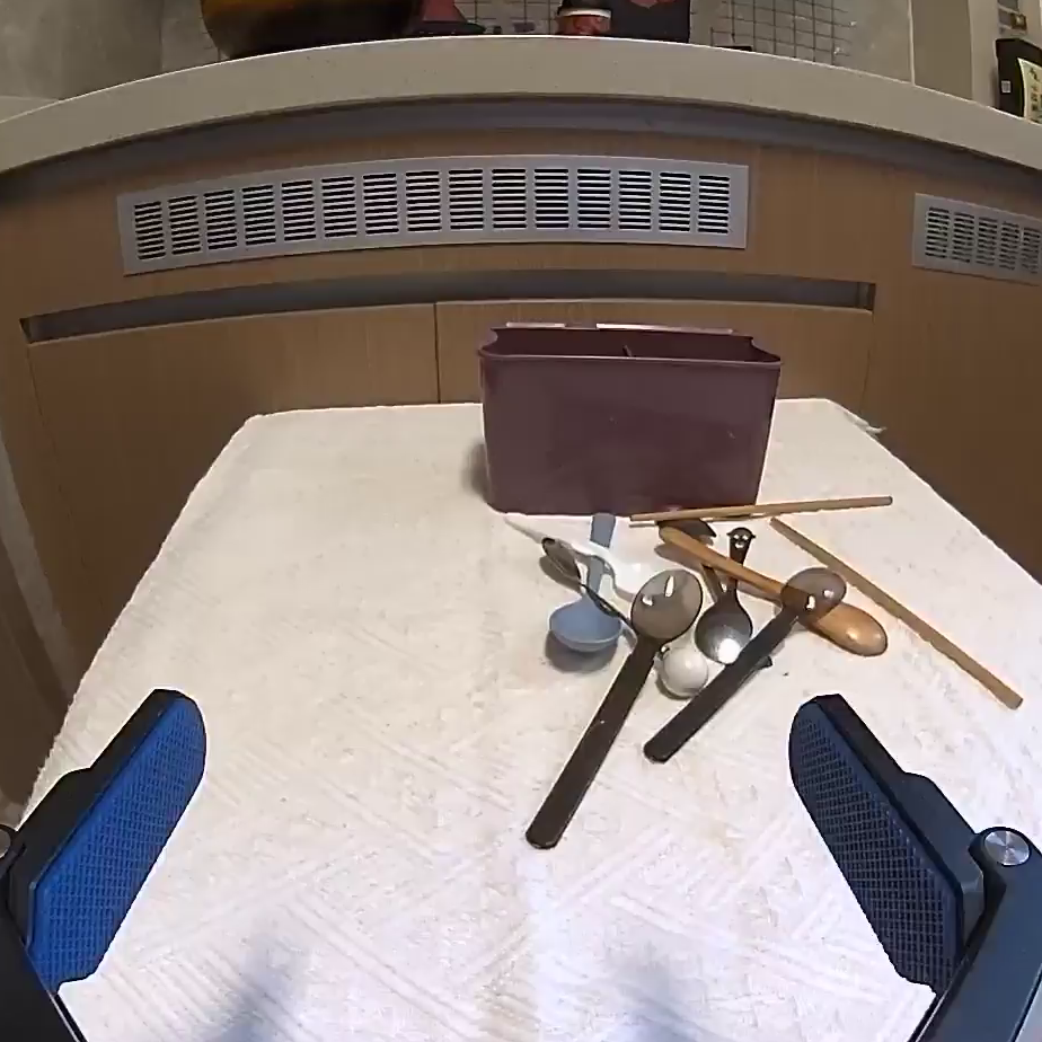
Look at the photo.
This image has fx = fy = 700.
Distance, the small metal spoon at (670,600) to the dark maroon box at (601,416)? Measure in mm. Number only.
134
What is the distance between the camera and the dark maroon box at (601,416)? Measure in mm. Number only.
410
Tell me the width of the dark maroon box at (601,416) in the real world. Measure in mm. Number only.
179
